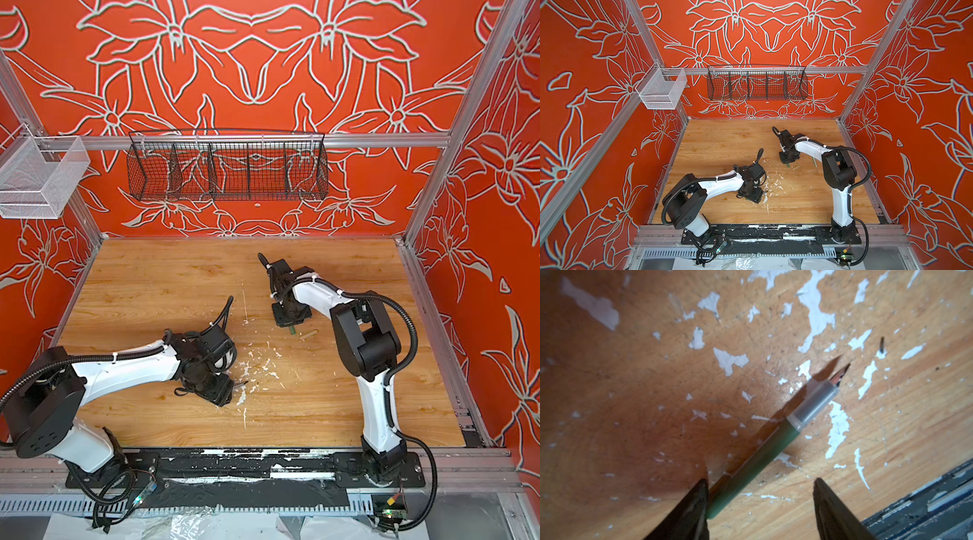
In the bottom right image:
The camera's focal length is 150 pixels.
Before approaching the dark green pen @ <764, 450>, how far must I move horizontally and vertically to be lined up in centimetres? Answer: 0.4cm to the right and 2.0cm up.
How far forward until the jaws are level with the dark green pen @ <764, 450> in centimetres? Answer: 0.8cm.
